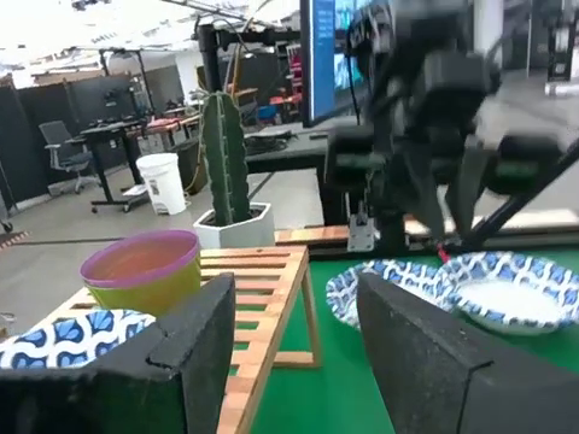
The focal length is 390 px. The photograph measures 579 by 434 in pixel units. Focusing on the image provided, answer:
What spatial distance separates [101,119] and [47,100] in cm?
95.5

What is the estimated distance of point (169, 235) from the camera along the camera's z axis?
0.407m

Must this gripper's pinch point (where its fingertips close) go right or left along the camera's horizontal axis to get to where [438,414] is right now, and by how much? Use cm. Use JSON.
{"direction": "right", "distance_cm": 2.3}

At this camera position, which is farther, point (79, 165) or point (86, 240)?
point (79, 165)

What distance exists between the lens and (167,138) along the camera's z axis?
513.4 cm

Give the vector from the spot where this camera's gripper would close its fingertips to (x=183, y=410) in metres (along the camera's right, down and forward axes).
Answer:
(-0.019, 0.011, -0.049)

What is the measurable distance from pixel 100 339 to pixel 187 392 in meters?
0.260

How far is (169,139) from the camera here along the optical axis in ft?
16.910

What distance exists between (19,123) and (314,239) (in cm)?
548.2

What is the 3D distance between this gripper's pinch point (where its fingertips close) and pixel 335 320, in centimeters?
51.2

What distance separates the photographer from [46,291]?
2.765 meters

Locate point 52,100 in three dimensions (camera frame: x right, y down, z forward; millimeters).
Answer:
(-3173, -1560, 4991)

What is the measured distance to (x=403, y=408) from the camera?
81 mm

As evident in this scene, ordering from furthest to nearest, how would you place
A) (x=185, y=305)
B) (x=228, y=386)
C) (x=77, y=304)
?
(x=77, y=304)
(x=228, y=386)
(x=185, y=305)

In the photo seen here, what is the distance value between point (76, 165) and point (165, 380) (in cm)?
599.3

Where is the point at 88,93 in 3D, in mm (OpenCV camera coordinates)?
(-2455, -1512, 4596)

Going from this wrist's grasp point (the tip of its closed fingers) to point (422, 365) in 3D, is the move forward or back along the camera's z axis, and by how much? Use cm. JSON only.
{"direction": "back", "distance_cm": 3.7}

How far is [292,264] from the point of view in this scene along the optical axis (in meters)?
0.426

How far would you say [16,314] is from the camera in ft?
8.248

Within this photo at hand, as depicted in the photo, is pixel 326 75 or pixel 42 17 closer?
pixel 326 75

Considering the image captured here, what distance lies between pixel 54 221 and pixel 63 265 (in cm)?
159.4

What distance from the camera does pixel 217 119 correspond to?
0.643 m

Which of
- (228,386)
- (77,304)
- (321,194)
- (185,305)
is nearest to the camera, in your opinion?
(185,305)

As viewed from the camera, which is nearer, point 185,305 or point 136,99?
point 185,305

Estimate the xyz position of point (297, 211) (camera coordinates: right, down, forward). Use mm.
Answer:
(58, -45, 3272)

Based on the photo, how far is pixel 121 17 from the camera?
191.50 inches

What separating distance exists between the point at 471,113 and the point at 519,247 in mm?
479
